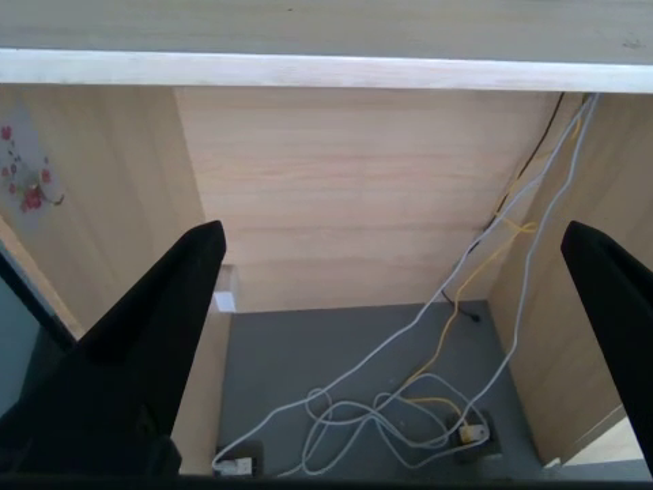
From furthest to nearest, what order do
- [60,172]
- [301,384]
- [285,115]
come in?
[301,384]
[285,115]
[60,172]

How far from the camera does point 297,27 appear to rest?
0.807 ft

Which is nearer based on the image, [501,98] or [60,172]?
[60,172]

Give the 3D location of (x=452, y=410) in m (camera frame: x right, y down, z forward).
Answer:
(0.317, 0.417, 1.095)

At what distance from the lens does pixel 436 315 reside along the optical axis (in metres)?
1.256

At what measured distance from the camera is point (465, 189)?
0.984m

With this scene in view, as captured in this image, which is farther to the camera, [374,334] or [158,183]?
[374,334]

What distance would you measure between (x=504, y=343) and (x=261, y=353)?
0.652m

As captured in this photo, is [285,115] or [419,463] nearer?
[285,115]

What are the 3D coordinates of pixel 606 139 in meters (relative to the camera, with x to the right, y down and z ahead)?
(0.504, -0.190, 0.772)

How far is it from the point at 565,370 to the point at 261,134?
79.4 centimetres

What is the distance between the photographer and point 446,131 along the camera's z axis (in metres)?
0.873

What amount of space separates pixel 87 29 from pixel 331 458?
1006 millimetres

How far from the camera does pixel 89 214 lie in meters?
0.475

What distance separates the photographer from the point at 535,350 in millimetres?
1034

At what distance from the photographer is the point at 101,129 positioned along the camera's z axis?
513 millimetres

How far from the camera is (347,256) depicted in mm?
1115

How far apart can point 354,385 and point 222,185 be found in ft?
1.942

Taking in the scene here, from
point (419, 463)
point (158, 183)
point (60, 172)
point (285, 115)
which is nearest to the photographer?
point (60, 172)

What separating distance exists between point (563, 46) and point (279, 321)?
3.583 feet

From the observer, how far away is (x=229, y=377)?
1.153 m

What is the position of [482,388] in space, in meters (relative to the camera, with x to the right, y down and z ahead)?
(0.404, 0.374, 1.125)

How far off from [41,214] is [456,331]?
1.061 metres
